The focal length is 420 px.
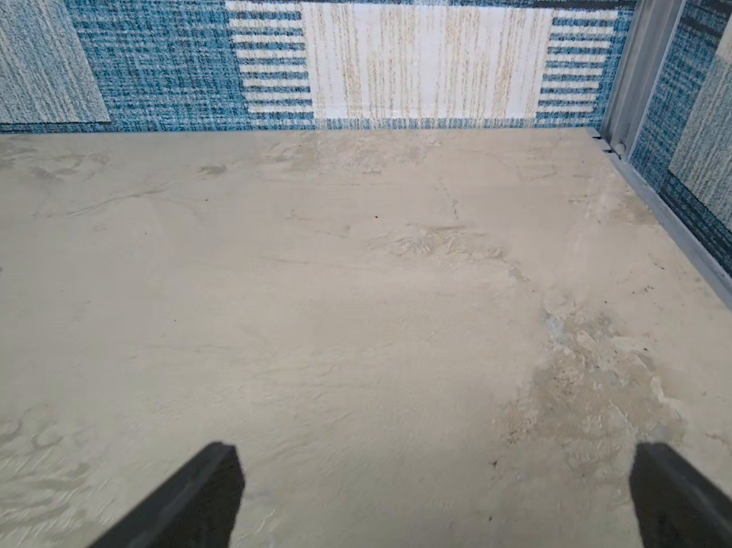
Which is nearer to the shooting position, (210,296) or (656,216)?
(210,296)

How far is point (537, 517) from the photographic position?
7.11 inches

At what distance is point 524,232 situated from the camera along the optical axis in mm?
307

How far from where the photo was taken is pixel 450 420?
21.4 centimetres

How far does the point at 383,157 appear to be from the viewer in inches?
15.45

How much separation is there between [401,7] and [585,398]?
0.368 meters

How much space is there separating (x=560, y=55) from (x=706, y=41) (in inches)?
5.34

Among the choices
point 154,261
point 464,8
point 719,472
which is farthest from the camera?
point 464,8

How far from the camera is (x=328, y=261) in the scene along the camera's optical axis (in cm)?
30.0

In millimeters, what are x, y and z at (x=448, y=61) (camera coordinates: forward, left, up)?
(423, -89, 213)

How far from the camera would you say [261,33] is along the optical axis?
0.422 m

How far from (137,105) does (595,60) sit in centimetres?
49.5

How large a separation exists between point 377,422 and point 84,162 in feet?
1.159

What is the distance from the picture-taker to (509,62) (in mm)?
419

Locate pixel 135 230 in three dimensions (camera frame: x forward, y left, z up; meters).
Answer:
(0.336, 0.163, 0.031)

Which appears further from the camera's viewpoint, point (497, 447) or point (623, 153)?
point (623, 153)

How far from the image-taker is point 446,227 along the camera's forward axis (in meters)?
0.319

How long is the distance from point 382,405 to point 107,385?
0.462ft

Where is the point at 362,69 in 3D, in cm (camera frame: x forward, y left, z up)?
(43.8, 0.1, 20.4)

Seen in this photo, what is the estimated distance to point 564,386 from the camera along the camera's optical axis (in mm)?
220

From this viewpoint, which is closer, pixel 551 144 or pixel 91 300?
pixel 91 300

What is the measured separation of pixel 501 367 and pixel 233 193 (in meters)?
0.253

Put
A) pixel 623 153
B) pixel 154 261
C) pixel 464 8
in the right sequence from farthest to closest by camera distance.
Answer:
1. pixel 623 153
2. pixel 464 8
3. pixel 154 261
